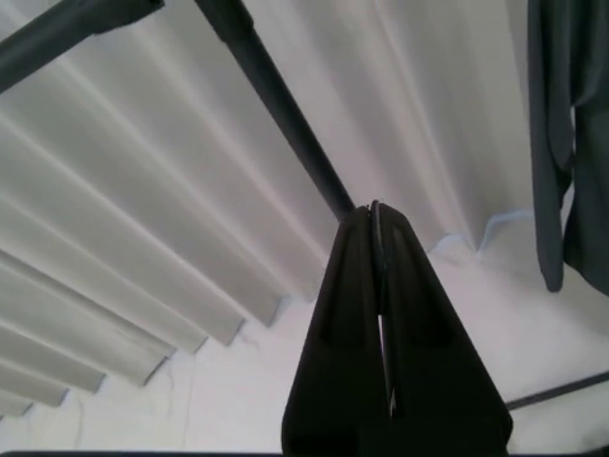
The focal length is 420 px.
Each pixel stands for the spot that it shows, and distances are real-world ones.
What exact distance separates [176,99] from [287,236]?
51.8 cm

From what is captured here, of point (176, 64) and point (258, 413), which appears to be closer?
point (176, 64)

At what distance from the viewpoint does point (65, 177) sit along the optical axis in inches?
41.31

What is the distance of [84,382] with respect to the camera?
1.680m

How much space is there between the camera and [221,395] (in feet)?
4.604

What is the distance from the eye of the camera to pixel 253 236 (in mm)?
1251

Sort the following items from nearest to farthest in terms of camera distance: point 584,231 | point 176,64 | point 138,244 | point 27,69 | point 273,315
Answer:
point 27,69
point 584,231
point 176,64
point 138,244
point 273,315

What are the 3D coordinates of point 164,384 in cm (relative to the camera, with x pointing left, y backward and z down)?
(51.4, -155.6, 57.7)

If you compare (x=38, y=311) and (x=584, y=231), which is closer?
(x=584, y=231)

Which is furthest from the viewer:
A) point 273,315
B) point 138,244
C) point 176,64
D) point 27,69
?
point 273,315

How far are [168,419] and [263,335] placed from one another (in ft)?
1.403

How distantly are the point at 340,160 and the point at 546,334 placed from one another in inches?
27.92

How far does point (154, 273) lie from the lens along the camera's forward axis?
1.288 meters

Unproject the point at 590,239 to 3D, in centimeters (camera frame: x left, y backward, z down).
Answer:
(-45.6, -61.7, 1.7)

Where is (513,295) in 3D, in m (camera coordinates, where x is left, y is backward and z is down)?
(-0.600, -1.132, 0.191)

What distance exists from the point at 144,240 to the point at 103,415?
84.1cm

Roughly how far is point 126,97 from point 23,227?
1.585ft

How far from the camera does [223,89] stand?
3.070ft

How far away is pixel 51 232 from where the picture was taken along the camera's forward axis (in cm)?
114.0

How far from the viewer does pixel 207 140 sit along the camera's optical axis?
1.031 meters

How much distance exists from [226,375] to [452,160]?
40.56 inches

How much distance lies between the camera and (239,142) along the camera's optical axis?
1.022m

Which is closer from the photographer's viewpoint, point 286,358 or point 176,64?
point 176,64
